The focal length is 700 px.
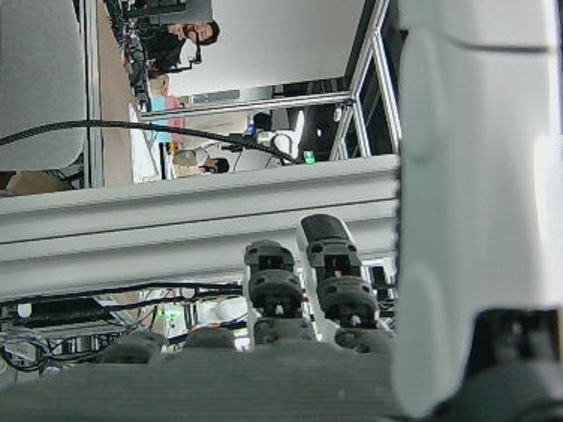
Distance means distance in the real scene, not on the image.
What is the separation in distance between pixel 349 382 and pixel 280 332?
0.12m

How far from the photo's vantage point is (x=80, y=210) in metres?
0.44

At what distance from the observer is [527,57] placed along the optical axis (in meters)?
0.06

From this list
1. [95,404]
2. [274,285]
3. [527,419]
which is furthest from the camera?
[274,285]

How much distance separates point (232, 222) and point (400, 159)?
0.38 metres

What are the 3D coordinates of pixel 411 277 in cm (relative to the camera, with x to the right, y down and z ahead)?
(1.2, 0.6, 6.8)

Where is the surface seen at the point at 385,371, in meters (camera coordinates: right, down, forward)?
(0.012, 0.019, 0.088)

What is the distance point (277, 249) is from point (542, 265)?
18.6 cm

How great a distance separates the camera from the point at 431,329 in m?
0.07

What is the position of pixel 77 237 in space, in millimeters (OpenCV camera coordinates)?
(-130, 17, 434)

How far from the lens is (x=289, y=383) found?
0.09 metres

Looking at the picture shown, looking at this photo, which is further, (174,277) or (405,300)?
(174,277)

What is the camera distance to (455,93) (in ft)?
0.21

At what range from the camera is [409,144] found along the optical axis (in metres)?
0.07

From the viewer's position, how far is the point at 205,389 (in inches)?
3.30

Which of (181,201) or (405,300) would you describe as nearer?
(405,300)

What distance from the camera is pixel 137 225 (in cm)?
43.8

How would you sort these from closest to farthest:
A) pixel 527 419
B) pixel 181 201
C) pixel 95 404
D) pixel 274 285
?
pixel 527 419, pixel 95 404, pixel 274 285, pixel 181 201

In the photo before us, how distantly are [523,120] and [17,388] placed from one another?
0.07m

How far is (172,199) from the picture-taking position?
44.3 cm

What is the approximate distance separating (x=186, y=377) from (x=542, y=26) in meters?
0.06

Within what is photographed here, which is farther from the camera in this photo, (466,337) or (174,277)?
(174,277)
